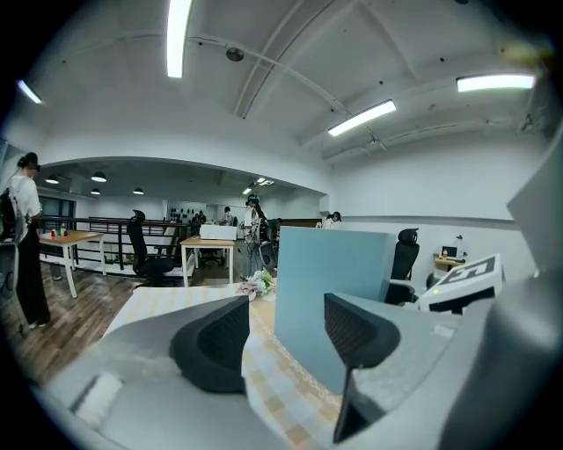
In terms of distance from the camera, by what margin does point x=207, y=191 exceed point x=207, y=278?
Approximately 3.08 m.

Please report how much more distance separates the camera from point x=309, y=220 than from point x=234, y=118.
Approximately 2.24 m.

For this image, determine the depth of point x=189, y=173.
Approximately 4.80 m.

Which sits closer to the camera, point x=266, y=191 or point x=321, y=177, in this frame?
Point x=321, y=177.

Based on this photo, what's the distance between point x=189, y=173 and point x=207, y=191?
Approximately 1.13 m.

how far is point x=207, y=278 from point x=234, y=118 in real life
Approximately 3.24 m.

